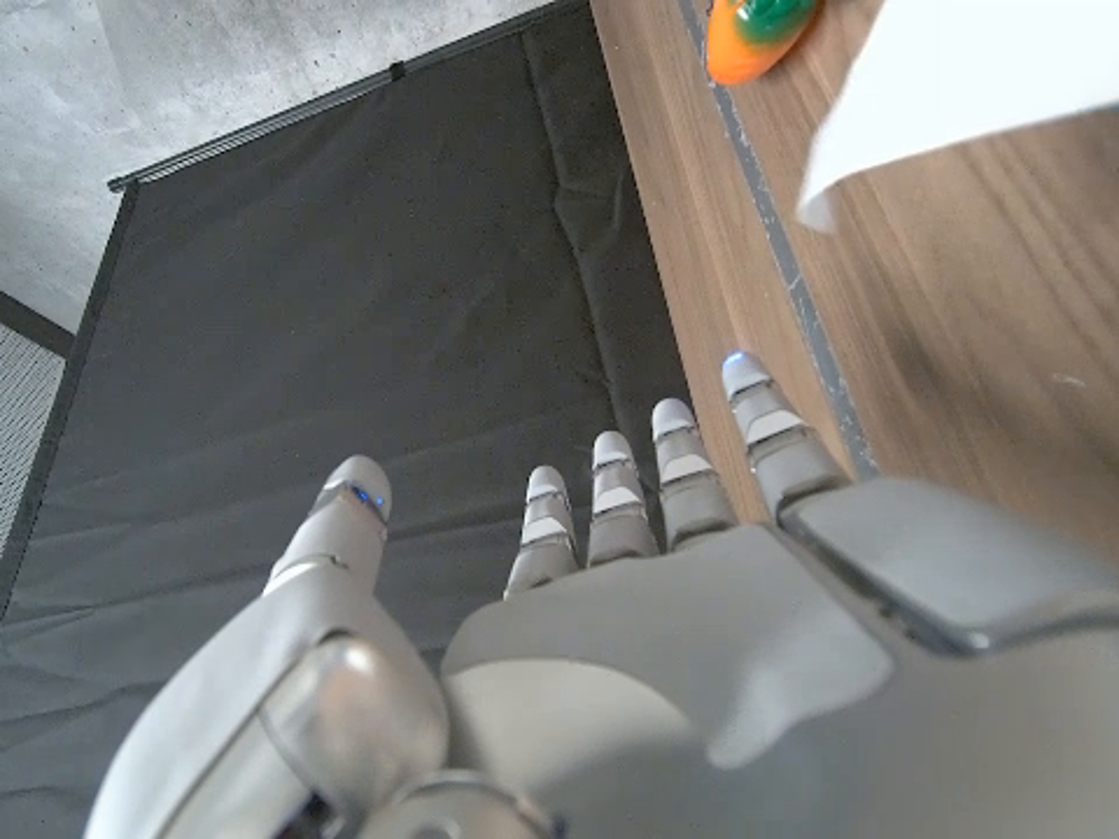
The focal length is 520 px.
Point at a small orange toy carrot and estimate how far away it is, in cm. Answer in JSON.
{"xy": [754, 33], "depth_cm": 20.7}
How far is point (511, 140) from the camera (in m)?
0.694
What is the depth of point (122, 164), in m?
0.934
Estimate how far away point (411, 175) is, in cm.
71.3
